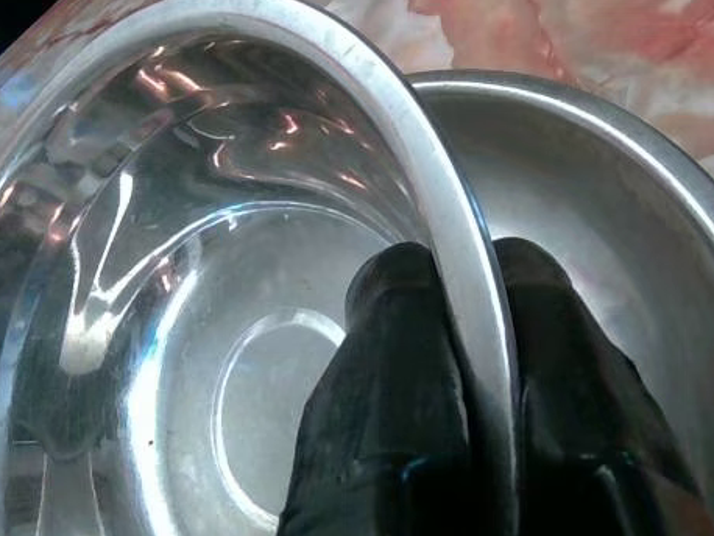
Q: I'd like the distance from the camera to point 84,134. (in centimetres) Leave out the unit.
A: 13.4
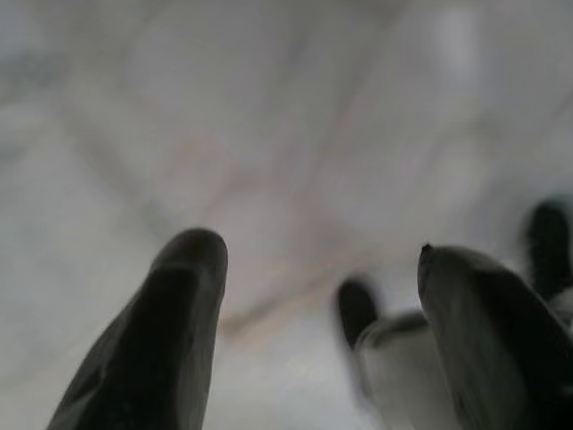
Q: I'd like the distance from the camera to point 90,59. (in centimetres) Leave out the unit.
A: 77.6
